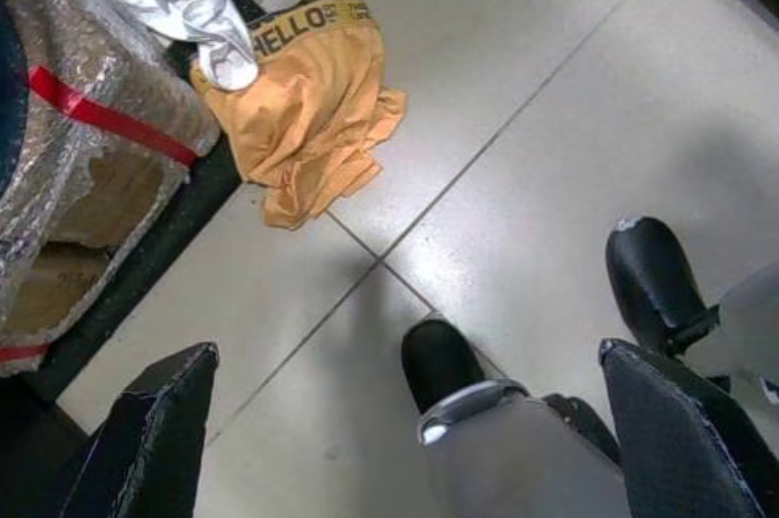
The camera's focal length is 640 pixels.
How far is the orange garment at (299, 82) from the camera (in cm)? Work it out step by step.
Actual size ≈ 17.5 cm
Edges: (267, 22), (356, 188)
Size in pixels = √((356 - 267)² + (188 - 22)²) = 188 px
Distance from the camera = focal length · actual size / size in pixels = 640 · 17.5 / 188 = 59.6 cm
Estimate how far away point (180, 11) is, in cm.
56.7
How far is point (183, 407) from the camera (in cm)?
9.2
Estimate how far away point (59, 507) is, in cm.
7.0
